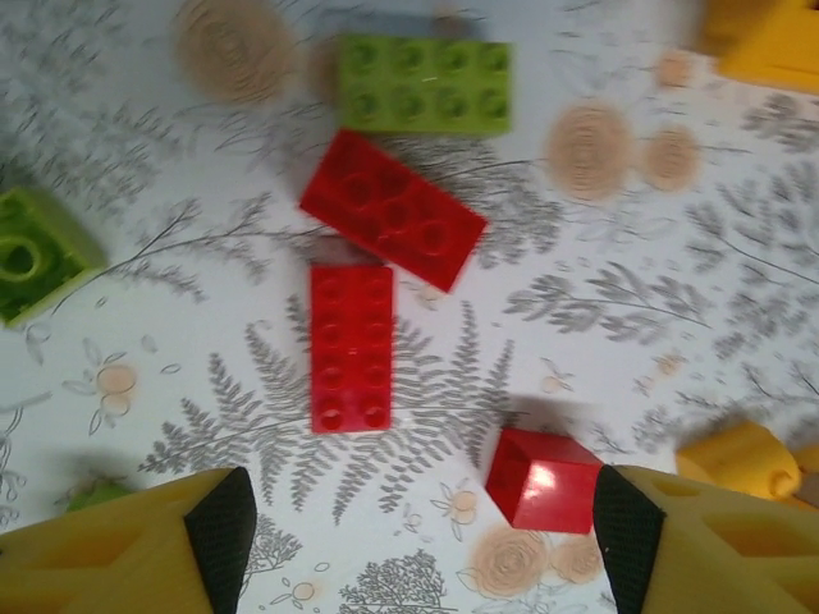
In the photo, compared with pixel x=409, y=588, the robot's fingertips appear higher.
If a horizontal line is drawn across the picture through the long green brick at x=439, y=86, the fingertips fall below it.
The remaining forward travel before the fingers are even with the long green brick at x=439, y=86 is 12.4 centimetres.
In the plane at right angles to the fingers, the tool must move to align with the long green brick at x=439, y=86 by 0.7 centimetres to the right and 6.6 centimetres up.
